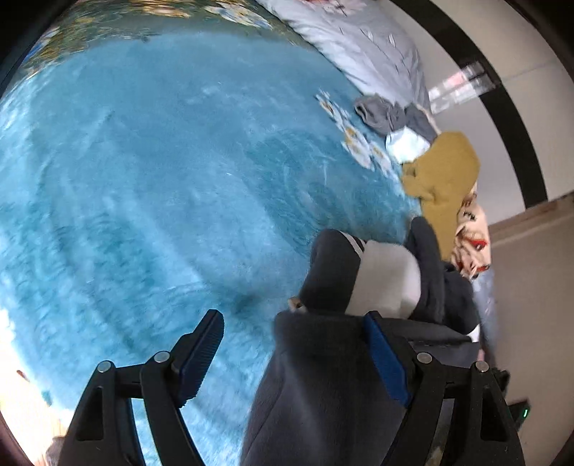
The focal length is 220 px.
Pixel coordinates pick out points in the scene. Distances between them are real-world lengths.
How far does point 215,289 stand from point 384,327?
10.1 cm

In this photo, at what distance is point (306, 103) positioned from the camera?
276mm

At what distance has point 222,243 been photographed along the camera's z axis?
0.475ft

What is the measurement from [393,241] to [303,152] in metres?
0.176

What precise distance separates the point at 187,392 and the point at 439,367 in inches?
3.66

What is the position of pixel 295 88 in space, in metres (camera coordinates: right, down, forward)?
(0.008, -0.254, 0.273)

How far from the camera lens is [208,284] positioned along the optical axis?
0.131m

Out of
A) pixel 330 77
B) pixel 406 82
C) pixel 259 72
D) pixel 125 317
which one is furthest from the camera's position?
pixel 406 82

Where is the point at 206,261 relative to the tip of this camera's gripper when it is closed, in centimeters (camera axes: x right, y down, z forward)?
(-5.4, -2.9, 0.4)

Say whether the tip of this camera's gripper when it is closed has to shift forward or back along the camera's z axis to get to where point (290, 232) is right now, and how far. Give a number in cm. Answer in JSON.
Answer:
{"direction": "forward", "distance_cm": 5.1}

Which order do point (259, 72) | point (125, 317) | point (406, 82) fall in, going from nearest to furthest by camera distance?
point (125, 317) < point (259, 72) < point (406, 82)

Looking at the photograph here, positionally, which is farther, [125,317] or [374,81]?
[374,81]

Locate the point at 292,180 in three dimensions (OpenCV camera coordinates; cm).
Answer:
(0.2, -6.8, 20.2)

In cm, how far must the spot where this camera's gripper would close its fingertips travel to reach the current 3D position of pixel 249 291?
3.3

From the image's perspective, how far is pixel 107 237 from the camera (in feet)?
0.326

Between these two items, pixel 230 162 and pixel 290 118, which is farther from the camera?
pixel 290 118

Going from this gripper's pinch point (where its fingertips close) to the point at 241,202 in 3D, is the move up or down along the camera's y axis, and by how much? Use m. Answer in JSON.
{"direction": "up", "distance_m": 0.073}

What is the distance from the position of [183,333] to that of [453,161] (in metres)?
0.595

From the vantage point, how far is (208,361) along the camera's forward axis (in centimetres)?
8.5

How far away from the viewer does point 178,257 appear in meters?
0.125

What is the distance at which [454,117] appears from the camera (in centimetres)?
239.6

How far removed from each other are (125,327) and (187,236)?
0.071 metres

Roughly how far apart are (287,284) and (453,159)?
0.518m

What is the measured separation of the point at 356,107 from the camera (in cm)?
35.4

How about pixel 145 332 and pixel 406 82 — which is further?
pixel 406 82

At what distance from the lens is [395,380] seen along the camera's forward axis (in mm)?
66

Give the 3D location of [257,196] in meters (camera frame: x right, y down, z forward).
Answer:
(-0.027, -0.045, 0.172)
